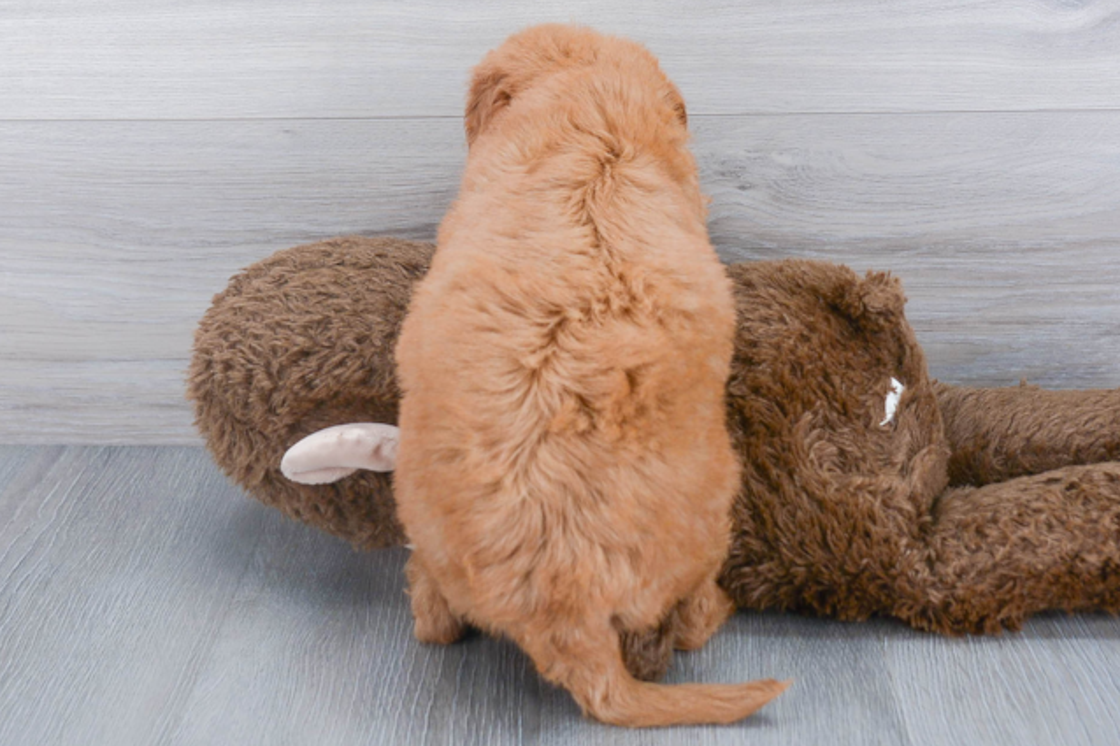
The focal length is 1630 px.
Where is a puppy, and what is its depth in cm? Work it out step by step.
Location: (573, 383)
Endpoints: (562, 25), (594, 715)
Size in pixels = sqrt((594 - 562)^2 + (715 - 25)^2) = 691 px
Actual size: about 30.0 cm
Depth = focal length * actual size / size in pixels = 1630 * 30.0 / 691 = 70.8 cm
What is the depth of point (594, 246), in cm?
71.2
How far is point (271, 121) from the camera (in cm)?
95.2
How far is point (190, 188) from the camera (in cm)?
96.3
